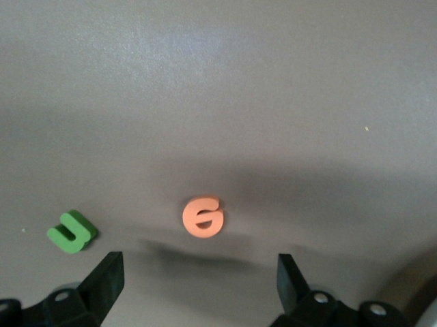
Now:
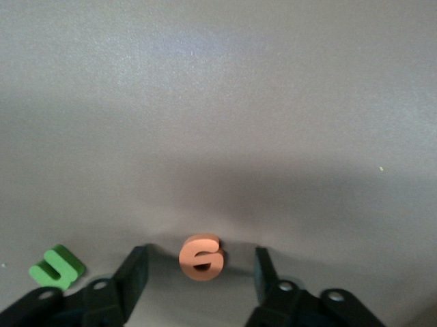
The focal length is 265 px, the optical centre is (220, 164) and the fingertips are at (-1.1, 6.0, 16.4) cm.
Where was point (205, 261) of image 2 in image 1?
[207, 219]
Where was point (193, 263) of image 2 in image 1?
[195, 221]
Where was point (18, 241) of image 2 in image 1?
[36, 207]
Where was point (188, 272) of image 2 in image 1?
[191, 230]
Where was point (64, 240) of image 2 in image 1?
[78, 204]
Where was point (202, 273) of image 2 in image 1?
[204, 230]
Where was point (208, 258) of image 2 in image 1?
[209, 216]
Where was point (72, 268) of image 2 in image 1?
[86, 230]
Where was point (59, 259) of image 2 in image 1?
[73, 222]
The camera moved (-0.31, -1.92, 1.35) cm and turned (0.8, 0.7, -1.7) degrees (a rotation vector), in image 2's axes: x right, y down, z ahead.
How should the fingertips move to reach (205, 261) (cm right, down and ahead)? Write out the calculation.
In image 1: (207, 219)
Lens distortion: small
Without the rotation = (207, 219) rotated by (-0.8, -0.7, 1.7) degrees = (202, 222)
Disparity in y = 222 - 261 = -39 px
Pixels from centre = 222 - 164 = 58 px
Depth = (focal length * move down - pixels from centre * move ahead) / disparity = (265 * (-1.92) - 58 * 1.35) / (-39) = (-508.8 - 78.3) / (-39) = -587.1 / (-39) = 15.1 cm
Right of the camera = (x - centre x) * depth / focal length = (205 - 220) * 15.1 / 265 = -0.9 cm
Down from the camera = (y - centre y) * depth / focal length = (261 - 164) * 15.1 / 265 = 5.5 cm
From the fingertips = (right, down, depth) - fingertips = (-0.9, 5.5, 15.1) - (-1.1, 6.0, 16.4) = (0.2, -0.5, -1.3) cm
If I closed now, would that point be between the fingertips? yes
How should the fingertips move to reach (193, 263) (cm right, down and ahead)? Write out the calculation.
In image 1: (195, 221)
Lens distortion: small
Without the rotation = (195, 221) rotated by (-0.8, -0.7, 1.7) degrees = (190, 224)
Disparity in y = 224 - 263 = -39 px
Pixels from centre = 224 - 164 = 60 px
Depth = (focal length * move down - pixels from centre * move ahead) / disparity = (265 * (-1.92) - 60 * 1.35) / (-39) = (-508.8 - 81) / (-39) = -589.8 / (-39) = 15.1 cm
Right of the camera = (x - centre x) * depth / focal length = (193 - 220) * 15.1 / 265 = -1.5 cm
Down from the camera = (y - centre y) * depth / focal length = (263 - 164) * 15.1 / 265 = 5.6 cm
From the fingertips = (right, down, depth) - fingertips = (-1.5, 5.6, 15.1) - (-1.1, 6.0, 16.4) = (-0.4, -0.4, -1.3) cm
If I closed now, would that point be between the fingertips? yes
